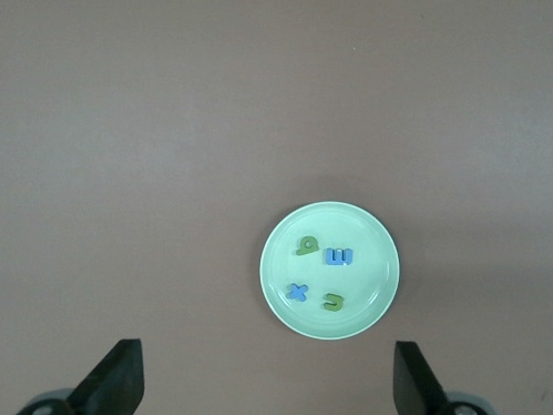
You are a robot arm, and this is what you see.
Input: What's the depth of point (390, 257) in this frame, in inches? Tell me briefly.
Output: 24.1 in.
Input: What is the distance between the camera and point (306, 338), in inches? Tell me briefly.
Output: Estimated at 25.4 in.
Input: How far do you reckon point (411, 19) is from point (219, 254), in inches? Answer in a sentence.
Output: That's roughly 17.6 in.
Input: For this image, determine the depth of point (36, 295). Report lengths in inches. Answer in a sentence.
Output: Its depth is about 25.7 in.
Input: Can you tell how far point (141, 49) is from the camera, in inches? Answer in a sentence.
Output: I'd estimate 24.8 in.
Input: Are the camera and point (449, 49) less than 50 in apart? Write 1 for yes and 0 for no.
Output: 1
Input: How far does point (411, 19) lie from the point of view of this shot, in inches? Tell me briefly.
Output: Maybe 24.3 in.
